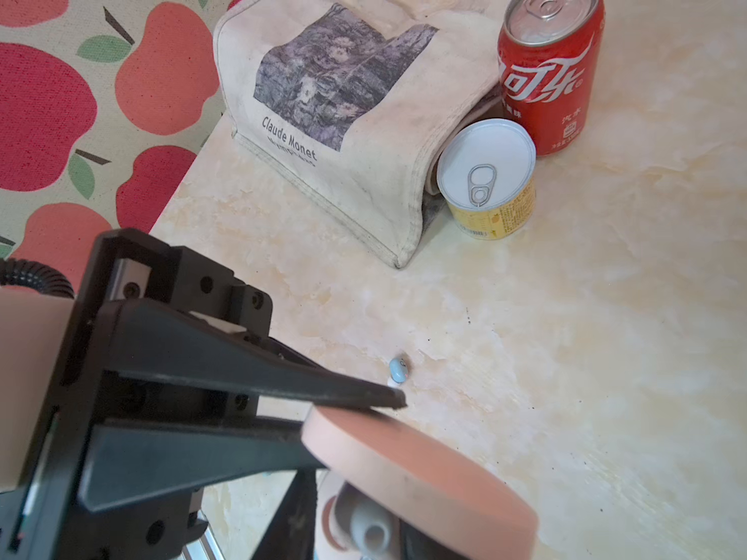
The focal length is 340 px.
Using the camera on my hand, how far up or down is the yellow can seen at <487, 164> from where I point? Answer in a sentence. Jog 52 mm up.
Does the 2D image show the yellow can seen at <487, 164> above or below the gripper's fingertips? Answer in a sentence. The yellow can seen at <487, 164> appears above the gripper's fingertips in the 2D image.
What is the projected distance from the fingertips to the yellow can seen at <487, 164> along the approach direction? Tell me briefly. About 221 mm.
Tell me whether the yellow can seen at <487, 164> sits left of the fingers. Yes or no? no
